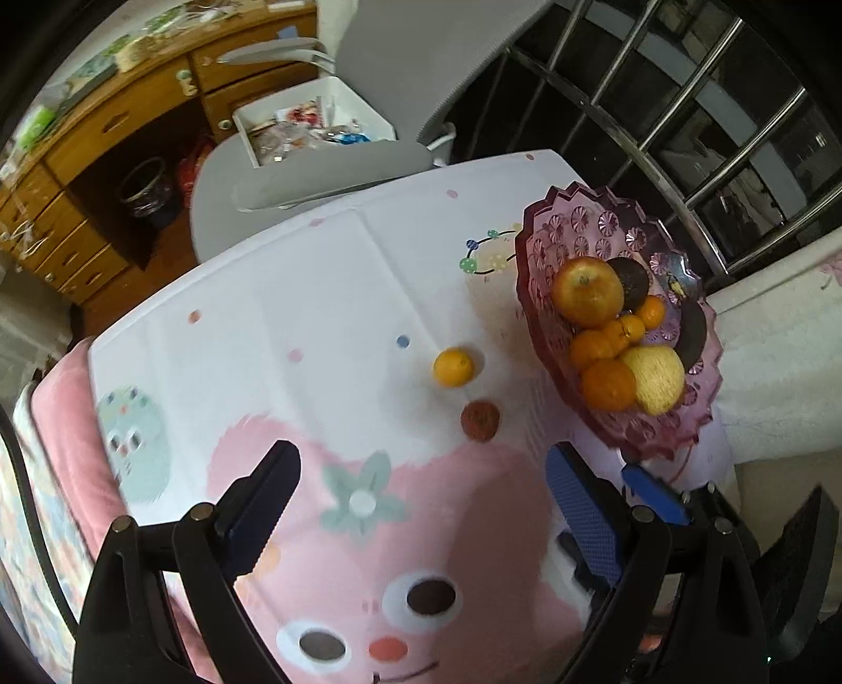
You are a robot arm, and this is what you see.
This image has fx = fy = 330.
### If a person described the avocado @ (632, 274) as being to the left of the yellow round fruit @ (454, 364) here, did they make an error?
yes

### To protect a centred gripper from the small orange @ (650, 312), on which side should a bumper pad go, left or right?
right

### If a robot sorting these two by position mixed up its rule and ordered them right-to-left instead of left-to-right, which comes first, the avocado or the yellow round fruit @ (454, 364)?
the avocado

